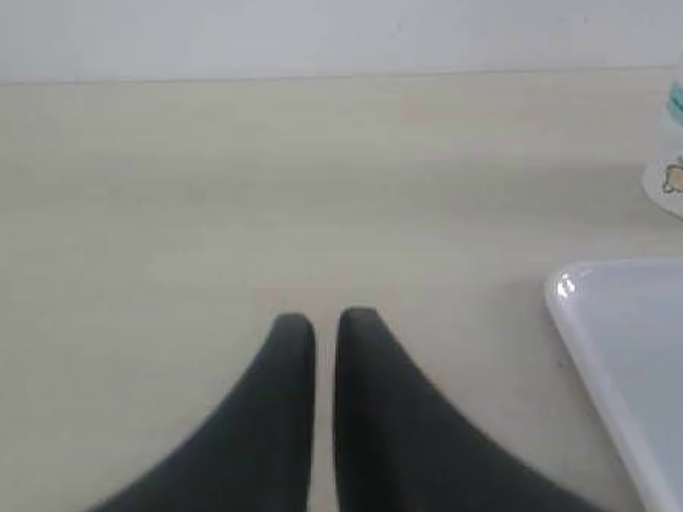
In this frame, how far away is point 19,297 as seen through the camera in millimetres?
384

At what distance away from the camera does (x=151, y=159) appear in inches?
19.93

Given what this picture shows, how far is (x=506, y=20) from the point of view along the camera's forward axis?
1.999 feet

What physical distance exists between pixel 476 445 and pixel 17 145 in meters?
0.512

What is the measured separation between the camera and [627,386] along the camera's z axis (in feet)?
1.084

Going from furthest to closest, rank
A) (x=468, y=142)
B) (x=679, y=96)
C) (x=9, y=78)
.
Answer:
(x=9, y=78), (x=468, y=142), (x=679, y=96)

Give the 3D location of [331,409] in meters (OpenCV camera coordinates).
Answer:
(-0.004, 0.064, 0.324)

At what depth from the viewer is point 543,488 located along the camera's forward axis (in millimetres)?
71

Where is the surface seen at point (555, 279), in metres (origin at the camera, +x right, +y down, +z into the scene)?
(0.106, 0.011, 0.377)

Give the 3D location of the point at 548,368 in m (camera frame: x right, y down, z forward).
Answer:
(0.092, 0.049, 0.342)

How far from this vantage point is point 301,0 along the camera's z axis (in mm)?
587

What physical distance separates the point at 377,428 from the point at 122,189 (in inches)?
16.50

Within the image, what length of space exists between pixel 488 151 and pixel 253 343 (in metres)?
0.240

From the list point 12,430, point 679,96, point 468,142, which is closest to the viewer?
point 12,430

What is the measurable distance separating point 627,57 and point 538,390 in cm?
41.2

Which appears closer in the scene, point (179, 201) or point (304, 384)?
point (304, 384)

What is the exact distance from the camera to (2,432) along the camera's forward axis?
314mm

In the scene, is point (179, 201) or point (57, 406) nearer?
point (57, 406)

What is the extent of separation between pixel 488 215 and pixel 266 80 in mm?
262

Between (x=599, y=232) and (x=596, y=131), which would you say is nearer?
(x=599, y=232)

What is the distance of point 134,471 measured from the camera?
29.8 centimetres

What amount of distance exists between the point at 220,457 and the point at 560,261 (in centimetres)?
35.8

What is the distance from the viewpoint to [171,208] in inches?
17.85
